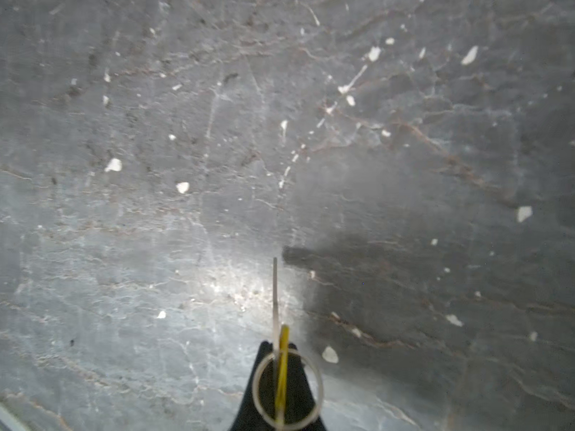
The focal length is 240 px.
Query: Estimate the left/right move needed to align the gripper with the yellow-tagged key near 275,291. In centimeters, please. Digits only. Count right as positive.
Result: -0.1
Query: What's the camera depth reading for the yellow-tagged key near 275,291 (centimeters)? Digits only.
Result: 12.3
